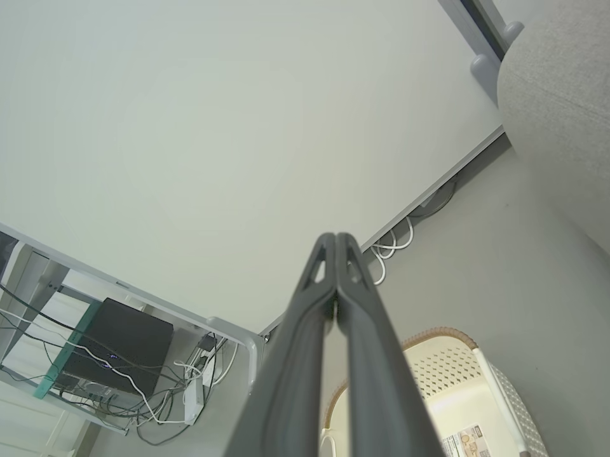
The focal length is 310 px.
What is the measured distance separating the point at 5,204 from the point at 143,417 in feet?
4.723

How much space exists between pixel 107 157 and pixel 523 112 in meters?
0.725

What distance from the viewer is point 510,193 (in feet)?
2.037

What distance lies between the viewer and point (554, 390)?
15.41 inches

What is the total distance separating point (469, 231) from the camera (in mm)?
656

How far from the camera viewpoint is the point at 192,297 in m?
0.901

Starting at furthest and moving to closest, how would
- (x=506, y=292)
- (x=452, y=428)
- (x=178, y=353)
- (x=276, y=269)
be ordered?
(x=178, y=353) → (x=276, y=269) → (x=506, y=292) → (x=452, y=428)

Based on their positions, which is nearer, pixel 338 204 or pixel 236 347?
pixel 338 204

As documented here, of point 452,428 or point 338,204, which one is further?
point 338,204

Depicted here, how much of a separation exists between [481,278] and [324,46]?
527 mm

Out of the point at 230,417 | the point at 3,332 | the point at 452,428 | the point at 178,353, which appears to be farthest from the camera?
the point at 178,353

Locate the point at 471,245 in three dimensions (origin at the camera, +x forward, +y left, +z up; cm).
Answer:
(63.5, -35.8, -3.6)

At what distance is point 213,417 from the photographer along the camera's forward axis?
1120 millimetres

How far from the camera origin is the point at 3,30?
52.5cm

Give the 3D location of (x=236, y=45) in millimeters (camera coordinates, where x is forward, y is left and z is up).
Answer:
(547, 120, 320)

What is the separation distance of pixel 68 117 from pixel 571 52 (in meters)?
0.774

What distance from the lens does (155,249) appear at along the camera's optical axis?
799mm

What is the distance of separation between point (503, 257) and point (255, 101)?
22.17 inches

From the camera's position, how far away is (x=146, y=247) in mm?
796

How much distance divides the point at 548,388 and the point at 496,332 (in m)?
0.112

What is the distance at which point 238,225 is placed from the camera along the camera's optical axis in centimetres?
76.4

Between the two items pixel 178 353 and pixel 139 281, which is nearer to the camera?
pixel 139 281

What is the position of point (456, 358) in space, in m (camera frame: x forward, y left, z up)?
(0.444, -0.227, -0.197)
